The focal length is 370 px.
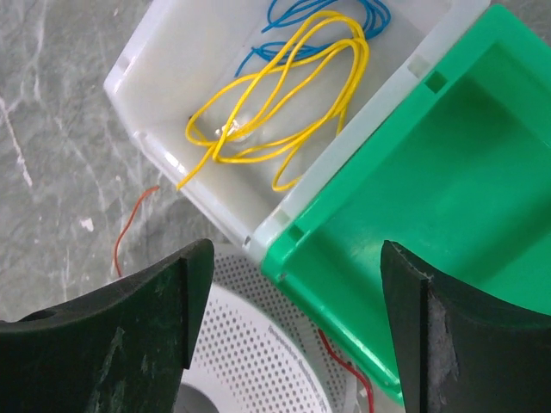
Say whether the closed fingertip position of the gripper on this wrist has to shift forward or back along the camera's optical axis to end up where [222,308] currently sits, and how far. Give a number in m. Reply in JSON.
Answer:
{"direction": "forward", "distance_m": 0.066}

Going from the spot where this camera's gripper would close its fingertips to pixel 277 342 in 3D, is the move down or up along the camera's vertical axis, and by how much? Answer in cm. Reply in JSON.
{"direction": "down", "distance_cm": 5.7}

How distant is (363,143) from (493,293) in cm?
13.4

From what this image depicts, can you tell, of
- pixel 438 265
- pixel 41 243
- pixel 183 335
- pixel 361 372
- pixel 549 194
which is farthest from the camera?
pixel 41 243

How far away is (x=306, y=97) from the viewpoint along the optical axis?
0.797 feet

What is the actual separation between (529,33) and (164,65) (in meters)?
0.173

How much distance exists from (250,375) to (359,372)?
3.57 inches

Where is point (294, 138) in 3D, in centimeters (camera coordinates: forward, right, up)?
(24.6, 1.3, 4.5)

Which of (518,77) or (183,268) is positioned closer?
(183,268)

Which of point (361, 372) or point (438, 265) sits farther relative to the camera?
point (361, 372)

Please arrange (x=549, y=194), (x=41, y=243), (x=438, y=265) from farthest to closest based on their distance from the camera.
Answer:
(x=41, y=243)
(x=438, y=265)
(x=549, y=194)

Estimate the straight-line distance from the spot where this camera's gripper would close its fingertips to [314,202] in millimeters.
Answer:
29

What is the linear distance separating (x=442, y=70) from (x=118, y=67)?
0.511ft

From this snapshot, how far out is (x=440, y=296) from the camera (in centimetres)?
8.5

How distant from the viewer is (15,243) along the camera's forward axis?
1.193 ft

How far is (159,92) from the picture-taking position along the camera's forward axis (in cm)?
22.2

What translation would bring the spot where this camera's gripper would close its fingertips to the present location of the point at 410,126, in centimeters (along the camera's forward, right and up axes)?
(0.1, 4.7, 5.1)

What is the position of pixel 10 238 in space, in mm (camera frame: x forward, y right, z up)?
(365, -242, -30)

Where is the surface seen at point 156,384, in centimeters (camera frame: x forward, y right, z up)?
(9.8, -3.0, -4.5)

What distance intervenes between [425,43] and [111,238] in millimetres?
280

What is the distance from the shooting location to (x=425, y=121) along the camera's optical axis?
21.6 cm

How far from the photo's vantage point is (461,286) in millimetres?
93

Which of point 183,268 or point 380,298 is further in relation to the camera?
point 380,298

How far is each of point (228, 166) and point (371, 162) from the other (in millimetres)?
130

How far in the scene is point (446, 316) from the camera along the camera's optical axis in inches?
2.96

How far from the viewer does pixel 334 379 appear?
0.271m

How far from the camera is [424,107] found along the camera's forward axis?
147 mm
